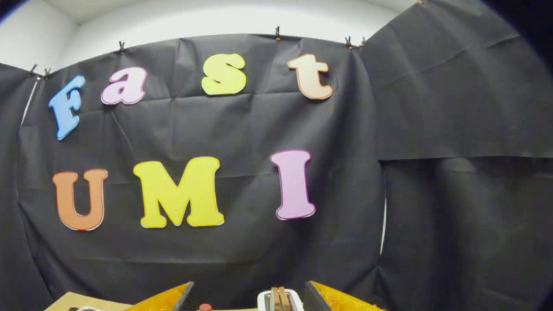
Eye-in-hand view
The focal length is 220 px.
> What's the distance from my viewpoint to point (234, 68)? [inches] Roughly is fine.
The depth is 37 in.
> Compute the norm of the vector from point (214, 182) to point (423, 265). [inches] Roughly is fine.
Roughly 35 in in a straight line.
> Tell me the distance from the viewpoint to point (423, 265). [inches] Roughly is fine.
23 in or so.
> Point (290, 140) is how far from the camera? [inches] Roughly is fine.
36 in from the camera.
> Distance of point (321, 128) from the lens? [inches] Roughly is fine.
That's 36 in.
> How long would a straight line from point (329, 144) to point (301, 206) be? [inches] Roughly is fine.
Straight line: 12 in.
